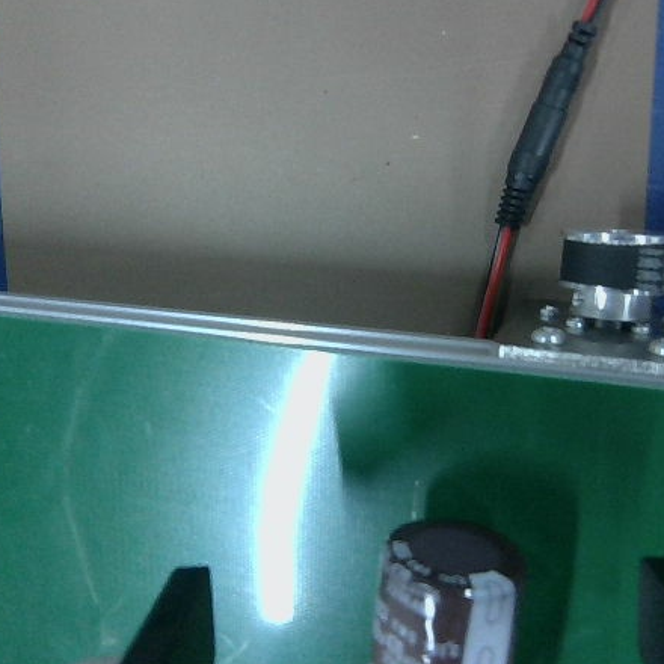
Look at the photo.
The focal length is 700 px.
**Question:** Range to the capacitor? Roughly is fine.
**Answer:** 6 inches

